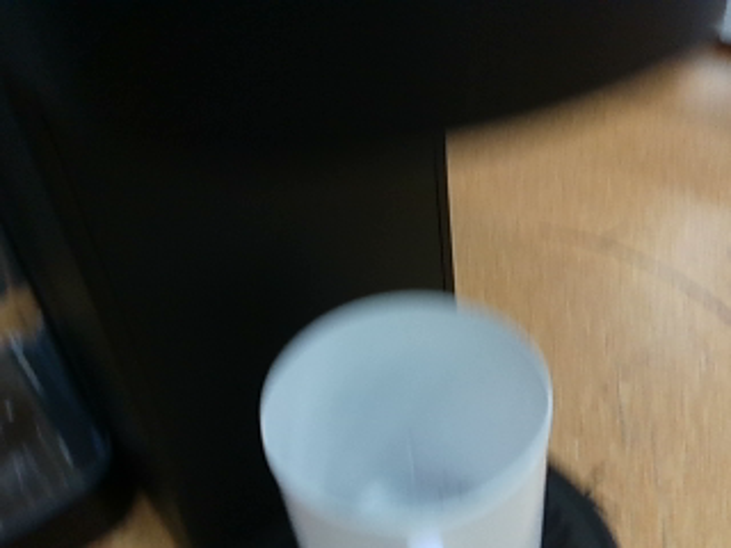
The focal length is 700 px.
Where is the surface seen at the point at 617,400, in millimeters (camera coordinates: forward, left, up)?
(316, -108, -57)

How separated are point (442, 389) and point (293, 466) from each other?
0.051 meters

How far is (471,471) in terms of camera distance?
0.221 metres

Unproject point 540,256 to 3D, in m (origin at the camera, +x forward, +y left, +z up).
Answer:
(0.411, -0.096, 0.010)

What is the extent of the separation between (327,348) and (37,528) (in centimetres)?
14.8

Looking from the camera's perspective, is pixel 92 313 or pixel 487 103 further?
pixel 92 313

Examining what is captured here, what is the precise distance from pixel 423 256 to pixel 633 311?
0.598ft

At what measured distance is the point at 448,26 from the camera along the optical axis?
3.06 inches

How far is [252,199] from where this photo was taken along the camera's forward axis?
0.181 m

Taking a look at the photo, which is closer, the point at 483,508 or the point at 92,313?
the point at 483,508

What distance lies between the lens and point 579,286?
38.5 centimetres

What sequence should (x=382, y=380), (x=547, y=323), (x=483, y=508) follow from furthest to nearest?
(x=547, y=323) → (x=382, y=380) → (x=483, y=508)

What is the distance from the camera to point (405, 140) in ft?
0.275

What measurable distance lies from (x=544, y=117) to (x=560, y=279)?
0.319 metres

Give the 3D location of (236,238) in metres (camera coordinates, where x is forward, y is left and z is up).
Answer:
(0.184, 0.037, 0.009)

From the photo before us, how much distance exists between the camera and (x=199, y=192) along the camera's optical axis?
6.78 inches

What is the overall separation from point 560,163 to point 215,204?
37.1cm

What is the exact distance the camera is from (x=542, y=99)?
0.083 meters

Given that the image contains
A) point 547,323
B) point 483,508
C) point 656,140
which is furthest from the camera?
point 656,140

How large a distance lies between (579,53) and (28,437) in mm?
251

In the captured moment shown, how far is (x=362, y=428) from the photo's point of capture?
0.723 ft

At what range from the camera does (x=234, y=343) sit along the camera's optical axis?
7.86 inches

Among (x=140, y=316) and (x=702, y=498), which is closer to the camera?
(x=140, y=316)
